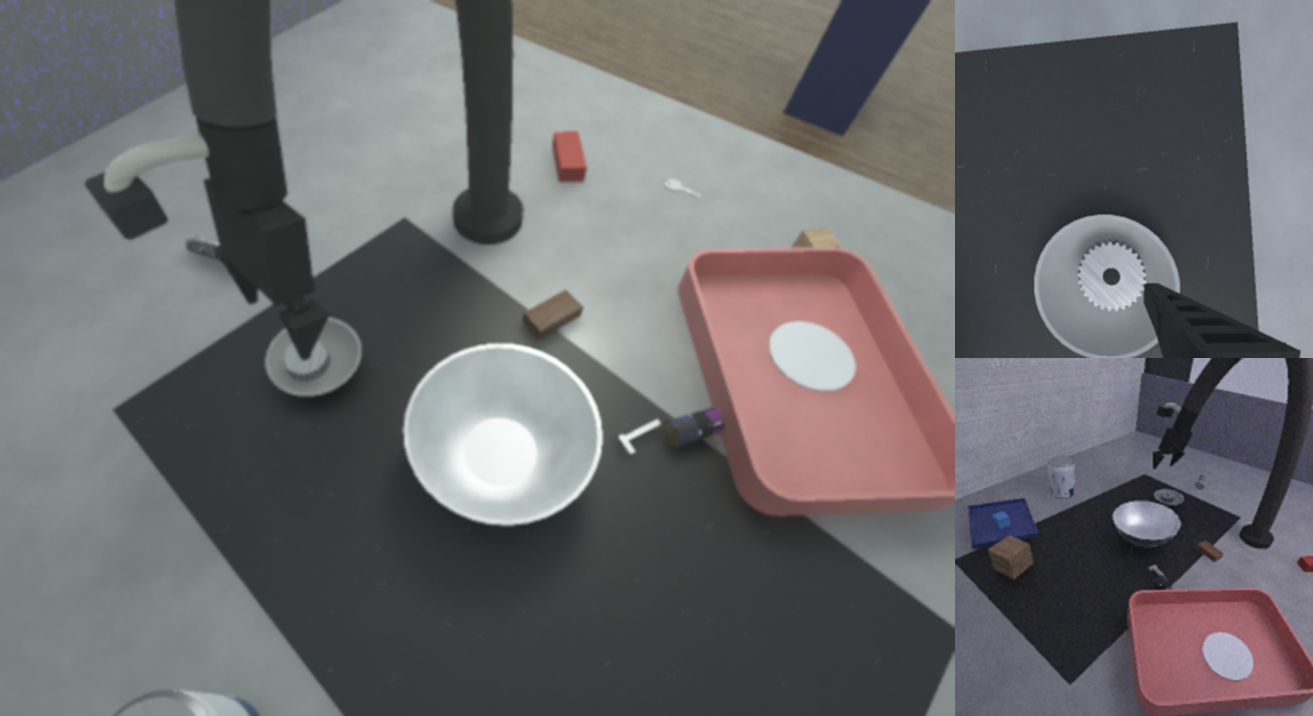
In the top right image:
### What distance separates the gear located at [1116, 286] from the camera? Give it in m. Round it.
0.22 m

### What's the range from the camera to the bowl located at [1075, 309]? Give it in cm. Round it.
24 cm

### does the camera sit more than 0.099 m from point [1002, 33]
Yes

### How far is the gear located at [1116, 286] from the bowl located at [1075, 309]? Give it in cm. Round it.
4 cm

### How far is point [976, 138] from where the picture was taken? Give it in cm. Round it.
24 cm

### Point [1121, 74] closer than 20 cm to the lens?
No

